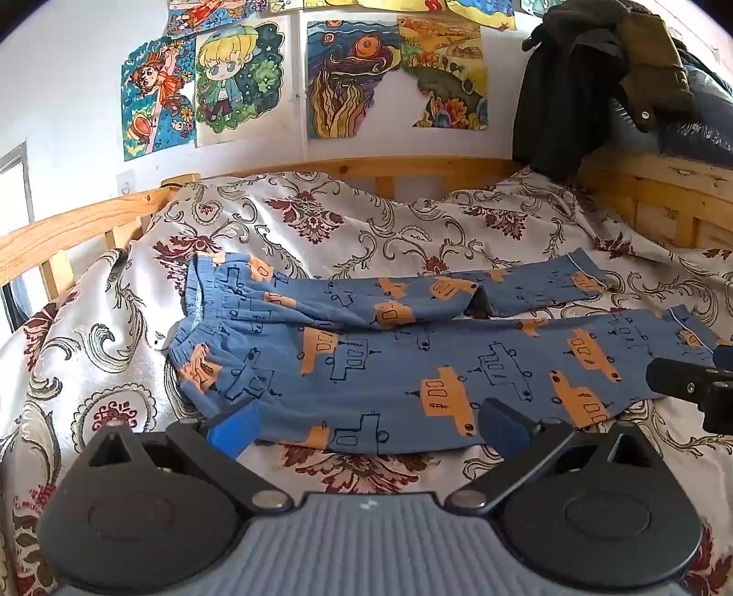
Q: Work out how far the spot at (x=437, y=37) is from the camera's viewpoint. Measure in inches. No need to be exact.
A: 29 inches
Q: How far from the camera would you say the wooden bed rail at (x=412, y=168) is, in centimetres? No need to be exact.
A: 83 centimetres
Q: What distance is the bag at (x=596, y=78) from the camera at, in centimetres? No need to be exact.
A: 45 centimetres
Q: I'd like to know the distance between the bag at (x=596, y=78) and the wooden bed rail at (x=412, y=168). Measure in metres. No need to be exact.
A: 0.53 metres
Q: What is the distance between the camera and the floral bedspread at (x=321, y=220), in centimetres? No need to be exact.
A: 58 centimetres
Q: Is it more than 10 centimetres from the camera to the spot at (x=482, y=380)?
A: Yes
